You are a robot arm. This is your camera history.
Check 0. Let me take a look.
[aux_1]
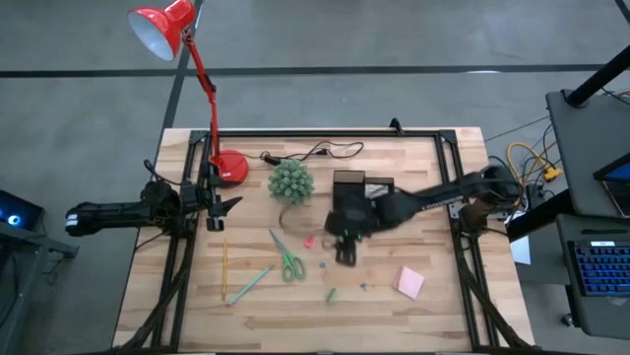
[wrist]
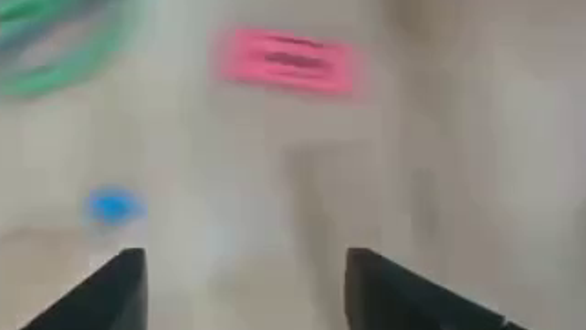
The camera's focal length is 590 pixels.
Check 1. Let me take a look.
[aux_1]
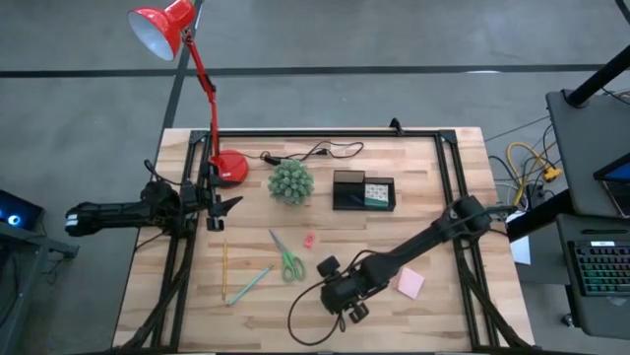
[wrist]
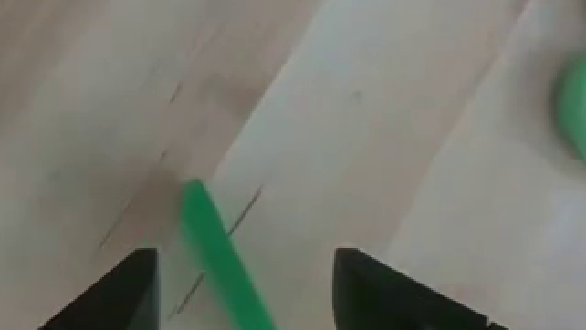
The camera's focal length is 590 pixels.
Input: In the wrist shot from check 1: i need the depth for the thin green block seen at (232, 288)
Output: Depth: 13.2 centimeters.
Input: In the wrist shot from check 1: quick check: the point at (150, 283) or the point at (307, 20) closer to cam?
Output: Looks like the point at (150, 283).
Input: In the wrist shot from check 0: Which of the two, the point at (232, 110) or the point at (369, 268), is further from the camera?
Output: The point at (232, 110), by depth.
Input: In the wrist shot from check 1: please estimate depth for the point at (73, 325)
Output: Close to 6.9 centimeters.
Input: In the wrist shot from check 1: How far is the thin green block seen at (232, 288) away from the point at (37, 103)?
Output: Straight line: 6.1 centimeters.
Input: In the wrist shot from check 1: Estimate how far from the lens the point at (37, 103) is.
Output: The camera is 12.7 centimeters from the point at (37, 103).
